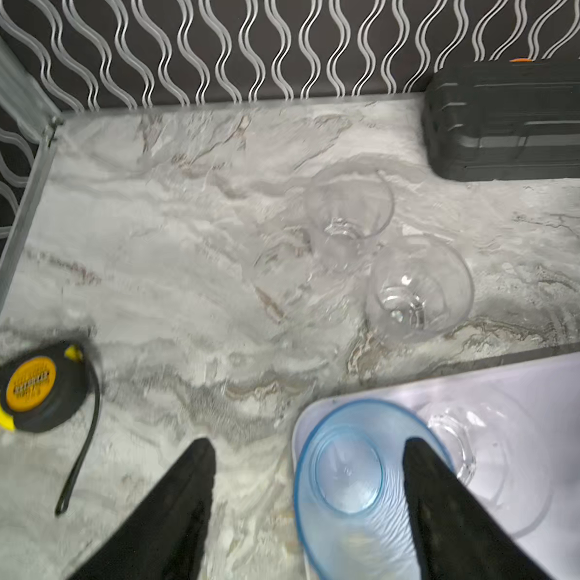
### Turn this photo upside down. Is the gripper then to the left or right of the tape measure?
left

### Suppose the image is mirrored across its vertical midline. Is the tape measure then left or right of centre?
right

